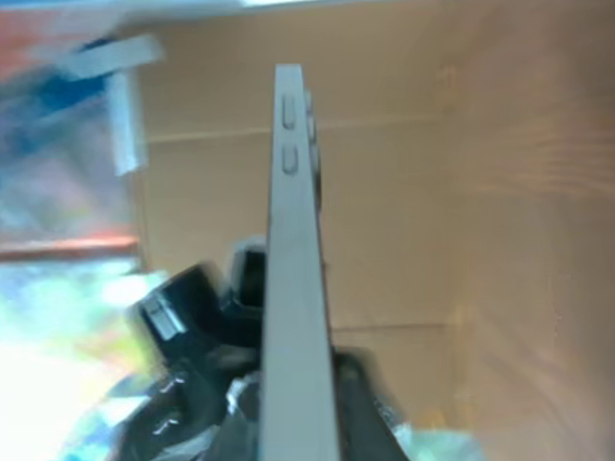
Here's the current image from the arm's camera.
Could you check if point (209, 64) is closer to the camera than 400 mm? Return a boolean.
False
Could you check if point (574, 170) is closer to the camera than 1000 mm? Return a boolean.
True
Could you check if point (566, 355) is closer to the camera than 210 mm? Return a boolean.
False
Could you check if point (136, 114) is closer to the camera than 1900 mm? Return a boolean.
True
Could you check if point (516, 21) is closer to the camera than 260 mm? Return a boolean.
False
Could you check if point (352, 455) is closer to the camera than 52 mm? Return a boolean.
False
